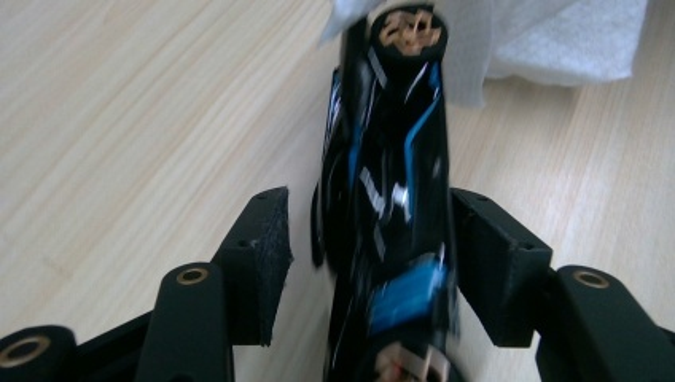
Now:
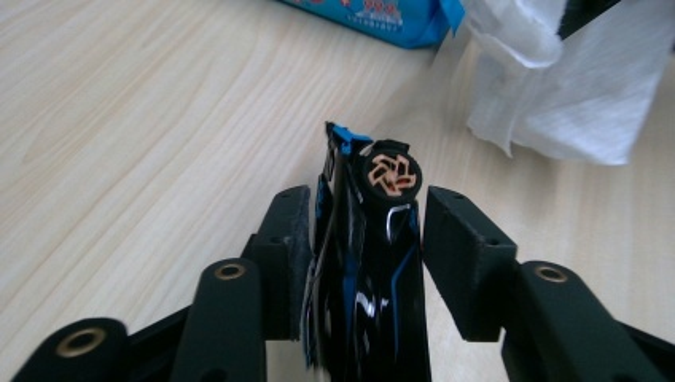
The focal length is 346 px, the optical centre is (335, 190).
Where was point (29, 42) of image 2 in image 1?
out of view
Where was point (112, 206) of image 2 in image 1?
[174, 50]
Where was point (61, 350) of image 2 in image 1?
on the gripper
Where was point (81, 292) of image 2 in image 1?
[150, 112]
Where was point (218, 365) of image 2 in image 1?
on the gripper
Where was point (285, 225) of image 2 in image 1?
on the gripper
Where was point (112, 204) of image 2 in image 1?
[174, 49]
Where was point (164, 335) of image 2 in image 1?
on the gripper
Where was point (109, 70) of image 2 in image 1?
out of view
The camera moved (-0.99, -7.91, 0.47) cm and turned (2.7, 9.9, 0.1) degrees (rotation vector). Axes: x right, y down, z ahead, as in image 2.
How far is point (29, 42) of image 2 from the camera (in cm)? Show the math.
In image 1: out of view, so can't triangulate
Estimated depth ≈ 22.5 cm
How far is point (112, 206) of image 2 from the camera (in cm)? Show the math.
In image 1: (174, 50)
Lens distortion: small
Without the rotation = (174, 50) rotated by (-2.7, -9.9, -0.1) degrees = (98, 56)
Shift in y = 56 − 206 = -150 px
Pixels from centre = 56 − 190 = -134 px
Depth = (focal length × move down − pixels from centre × move ahead) / shift = (346 × (-7.91) − (-134) × 0.47) / (-150) = (-2736.86 − (-62.98)) / (-150) = -2673.88 / (-150) = 17.8 cm
